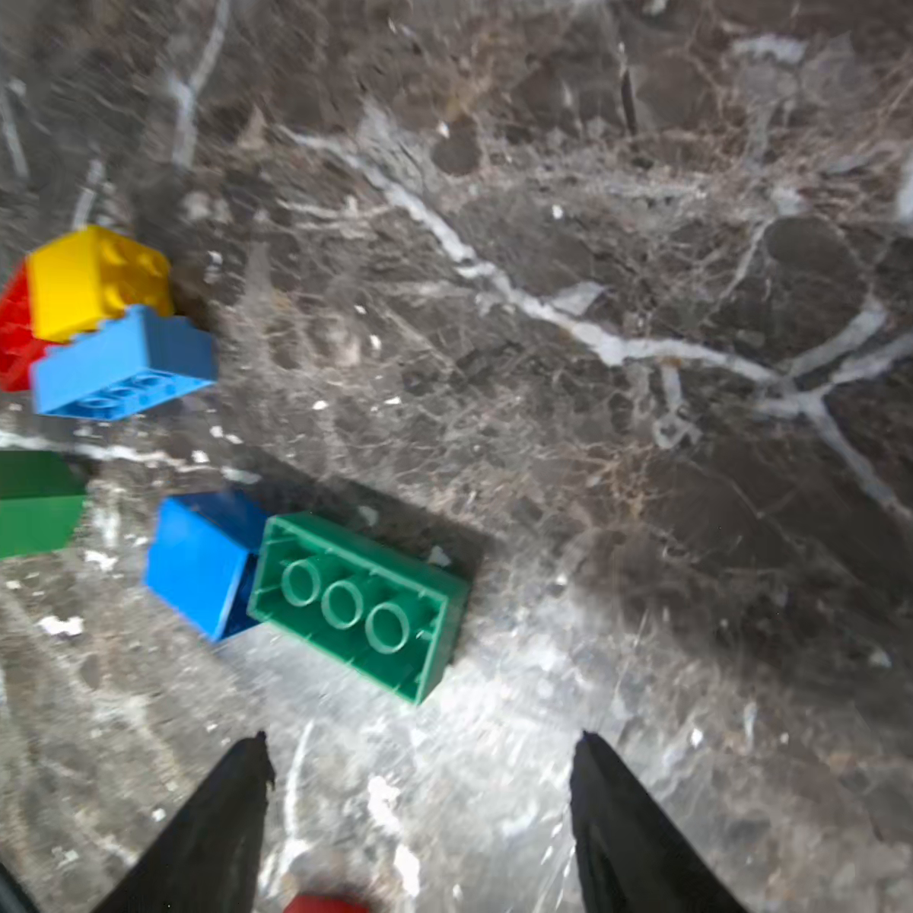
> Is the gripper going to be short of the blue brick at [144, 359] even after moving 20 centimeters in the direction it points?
Nope.
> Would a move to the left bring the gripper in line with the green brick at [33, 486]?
Yep.
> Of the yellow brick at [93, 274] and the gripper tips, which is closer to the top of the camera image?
The yellow brick at [93, 274] is nearer the top of the camera image than the gripper tips.
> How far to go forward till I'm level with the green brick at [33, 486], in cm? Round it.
Close to 13 centimeters.
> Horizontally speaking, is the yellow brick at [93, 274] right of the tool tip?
Nope.
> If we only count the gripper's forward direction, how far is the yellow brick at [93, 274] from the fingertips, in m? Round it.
That'd be 0.13 meters.
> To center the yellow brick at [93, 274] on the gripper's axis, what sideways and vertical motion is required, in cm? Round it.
Move 12 centimeters left and 6 centimeters up.
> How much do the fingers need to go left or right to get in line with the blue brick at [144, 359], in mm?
About 92 millimeters left, I think.
